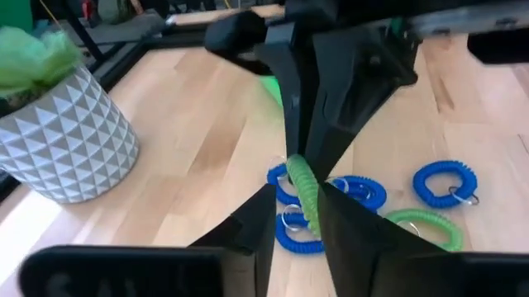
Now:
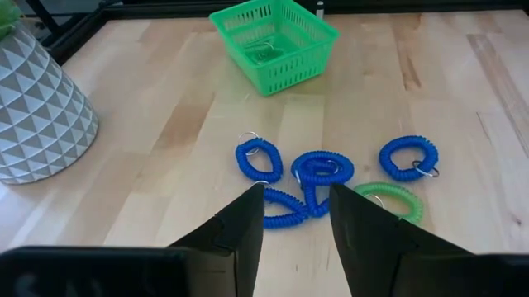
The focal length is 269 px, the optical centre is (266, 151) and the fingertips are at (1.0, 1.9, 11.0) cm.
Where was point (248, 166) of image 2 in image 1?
[279, 190]
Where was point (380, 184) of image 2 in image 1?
[415, 211]
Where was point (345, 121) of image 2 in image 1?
[376, 145]
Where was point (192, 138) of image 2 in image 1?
[224, 161]
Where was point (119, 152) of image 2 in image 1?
[157, 174]
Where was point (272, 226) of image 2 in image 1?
[304, 251]
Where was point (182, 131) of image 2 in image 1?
[215, 154]
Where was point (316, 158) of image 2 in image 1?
[347, 183]
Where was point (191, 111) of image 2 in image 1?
[224, 135]
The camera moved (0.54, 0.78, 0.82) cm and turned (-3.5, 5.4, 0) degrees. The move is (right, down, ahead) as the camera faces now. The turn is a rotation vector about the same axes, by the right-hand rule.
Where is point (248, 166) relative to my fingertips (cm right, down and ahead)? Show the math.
Same point in image 1: (279, 190)
Lens distortion: small
Corrected for the turn = (279, 190) rotated by (3.5, -5.4, 0) degrees = (254, 173)
Parallax in y = 173 − 166 = 7 px, too small to triangulate
Depth by eye ≈ 26.2 cm
Right of the camera = (x − centre x) × depth / focal length = (248 − 266) × 26.2 / 269 = -1.8 cm
Down from the camera = (y − centre y) × depth / focal length = (166 − 151) × 26.2 / 269 = 1.5 cm
Offset = (right, down, depth) − fingertips = (-1.8, 1.5, 26.2) − (1.0, 1.9, 11.0) = (-2.8, -0.4, 15.2) cm
Would the fingertips close on that exact spot? no
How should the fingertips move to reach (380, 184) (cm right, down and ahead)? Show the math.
Same point in image 1: (415, 211)
Lens distortion: small
Corrected for the turn = (415, 211) rotated by (3.5, -5.4, 0) degrees = (382, 192)
Parallax in y = 192 − 184 = 8 px, too small to triangulate
Depth by eye ≈ 23.7 cm
Right of the camera = (x − centre x) × depth / focal length = (380 − 266) × 23.7 / 269 = 10.0 cm
Down from the camera = (y − centre y) × depth / focal length = (184 − 151) × 23.7 / 269 = 2.9 cm
Offset = (right, down, depth) − fingertips = (10.0, 2.9, 23.7) − (1.0, 1.9, 11.0) = (9.0, 1.0, 12.7) cm
Would the fingertips close on that exact spot? no
